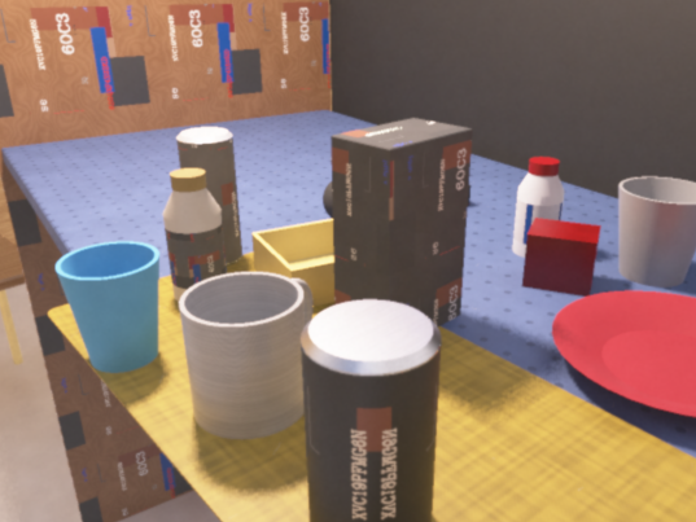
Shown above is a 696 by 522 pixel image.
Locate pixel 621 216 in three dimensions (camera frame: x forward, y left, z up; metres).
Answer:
(0.630, -0.266, 0.043)

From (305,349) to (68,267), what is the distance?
0.28 m

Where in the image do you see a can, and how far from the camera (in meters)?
(371, 430), 0.290 meters

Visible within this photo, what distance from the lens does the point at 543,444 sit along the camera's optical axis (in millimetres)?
412

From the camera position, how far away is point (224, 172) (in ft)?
2.10

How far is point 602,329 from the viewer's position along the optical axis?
0.53 metres

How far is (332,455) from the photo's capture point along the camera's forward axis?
302 millimetres

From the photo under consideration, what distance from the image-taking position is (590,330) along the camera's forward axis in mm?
529

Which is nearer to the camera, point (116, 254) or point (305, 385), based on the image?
point (305, 385)

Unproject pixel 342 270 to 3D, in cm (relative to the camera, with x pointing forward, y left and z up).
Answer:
(52.5, 0.4, -0.7)

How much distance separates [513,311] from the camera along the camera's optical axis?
1.914 feet

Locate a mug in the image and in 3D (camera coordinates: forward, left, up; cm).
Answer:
(245,358), at (40.0, 6.2, -5.9)

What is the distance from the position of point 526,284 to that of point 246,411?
1.066 ft

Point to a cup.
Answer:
(661, 228)

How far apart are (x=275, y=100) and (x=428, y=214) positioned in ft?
3.23

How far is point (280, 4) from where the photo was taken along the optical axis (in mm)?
1348

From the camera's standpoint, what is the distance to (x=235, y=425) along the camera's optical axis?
0.42m

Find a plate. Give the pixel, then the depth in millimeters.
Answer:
[687,355], 503 millimeters

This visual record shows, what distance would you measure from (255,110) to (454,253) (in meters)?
0.95
